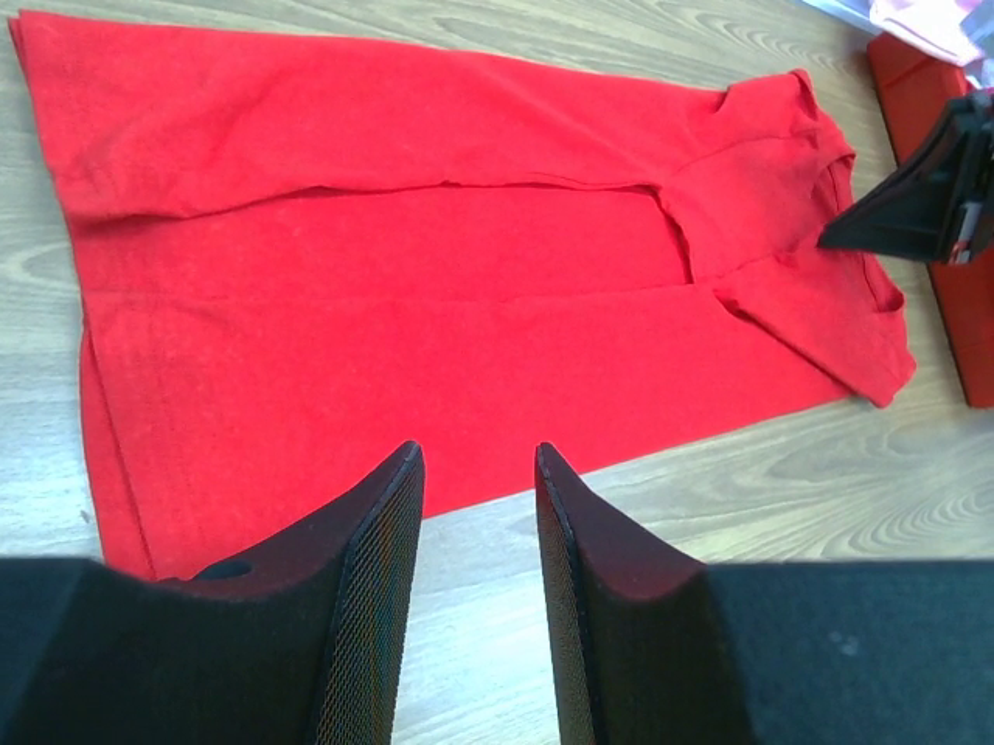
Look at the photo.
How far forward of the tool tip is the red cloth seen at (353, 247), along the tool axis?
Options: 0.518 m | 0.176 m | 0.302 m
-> 0.176 m
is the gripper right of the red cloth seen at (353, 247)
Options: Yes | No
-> Yes
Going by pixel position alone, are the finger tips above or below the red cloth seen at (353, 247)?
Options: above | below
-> below
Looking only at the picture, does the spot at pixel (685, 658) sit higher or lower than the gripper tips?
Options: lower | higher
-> lower
